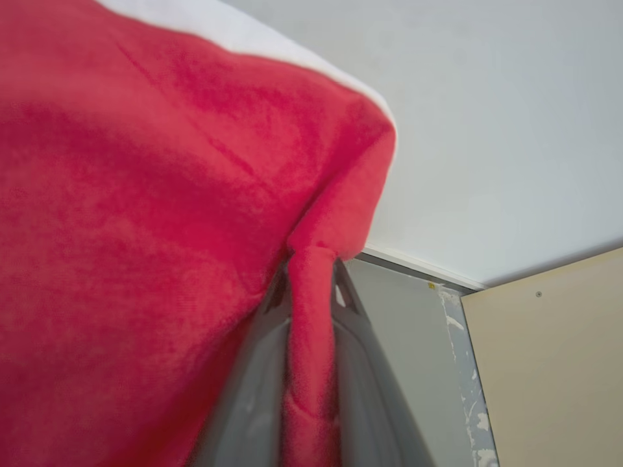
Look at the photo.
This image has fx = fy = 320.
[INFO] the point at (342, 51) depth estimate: 0.31 metres
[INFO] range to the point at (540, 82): 0.32 metres
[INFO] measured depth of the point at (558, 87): 0.33 metres
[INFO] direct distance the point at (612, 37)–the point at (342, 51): 0.25 metres
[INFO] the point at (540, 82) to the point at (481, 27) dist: 0.09 metres
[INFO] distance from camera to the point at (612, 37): 0.29 metres
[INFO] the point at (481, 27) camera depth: 0.30 metres
